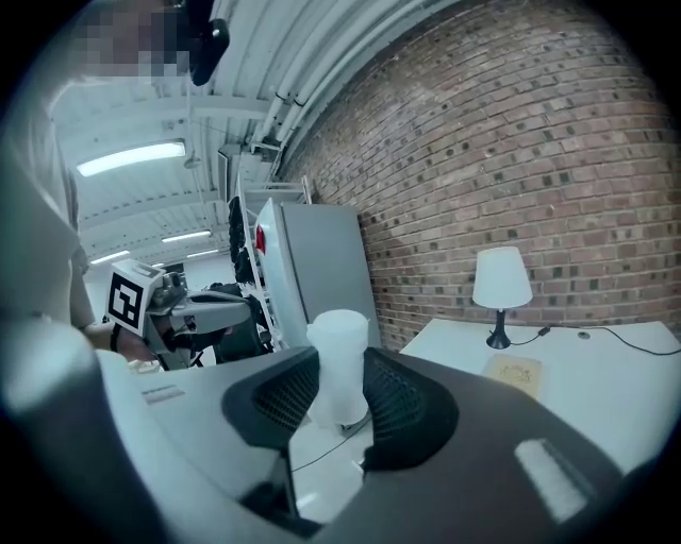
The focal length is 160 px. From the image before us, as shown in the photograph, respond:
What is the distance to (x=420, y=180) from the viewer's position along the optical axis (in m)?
0.70

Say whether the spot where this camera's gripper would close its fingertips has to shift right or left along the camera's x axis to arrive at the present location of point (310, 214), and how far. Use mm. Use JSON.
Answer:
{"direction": "left", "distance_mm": 160}

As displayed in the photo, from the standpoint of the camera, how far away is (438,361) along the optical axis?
48.6cm

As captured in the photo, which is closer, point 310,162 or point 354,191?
point 354,191

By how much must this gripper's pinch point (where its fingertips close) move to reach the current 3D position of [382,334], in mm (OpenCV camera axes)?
(307, 424, 1046)

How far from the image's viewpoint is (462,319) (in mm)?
683

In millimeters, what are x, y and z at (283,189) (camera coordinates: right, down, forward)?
(-528, -729, 1303)

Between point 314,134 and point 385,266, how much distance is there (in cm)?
138.8

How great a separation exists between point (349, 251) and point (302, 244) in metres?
0.30

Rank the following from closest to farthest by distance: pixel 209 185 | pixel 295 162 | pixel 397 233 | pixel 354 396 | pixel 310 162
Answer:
1. pixel 354 396
2. pixel 397 233
3. pixel 310 162
4. pixel 295 162
5. pixel 209 185

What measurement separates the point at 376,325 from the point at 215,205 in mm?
4033

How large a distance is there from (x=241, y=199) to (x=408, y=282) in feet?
4.24

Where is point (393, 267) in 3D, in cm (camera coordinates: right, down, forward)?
(30.8, -2.4, 96.1)

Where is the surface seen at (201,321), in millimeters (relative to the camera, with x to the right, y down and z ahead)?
(-171, 61, 154)

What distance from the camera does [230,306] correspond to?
17.8cm

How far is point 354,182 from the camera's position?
1.03 metres

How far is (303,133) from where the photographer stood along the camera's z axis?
1363 mm

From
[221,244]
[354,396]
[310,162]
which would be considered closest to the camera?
[354,396]

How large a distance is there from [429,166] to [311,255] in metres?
0.73

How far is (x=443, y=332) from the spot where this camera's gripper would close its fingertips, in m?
0.77

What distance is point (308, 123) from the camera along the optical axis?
4.161 feet

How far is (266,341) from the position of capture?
1016 mm

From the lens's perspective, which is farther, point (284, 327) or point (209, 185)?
point (209, 185)

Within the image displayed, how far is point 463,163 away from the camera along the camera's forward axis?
52.2cm

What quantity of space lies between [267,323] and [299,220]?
32.49 inches

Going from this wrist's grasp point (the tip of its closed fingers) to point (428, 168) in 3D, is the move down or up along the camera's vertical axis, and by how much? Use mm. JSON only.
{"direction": "up", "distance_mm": 551}

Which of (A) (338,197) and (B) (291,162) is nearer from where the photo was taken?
(A) (338,197)
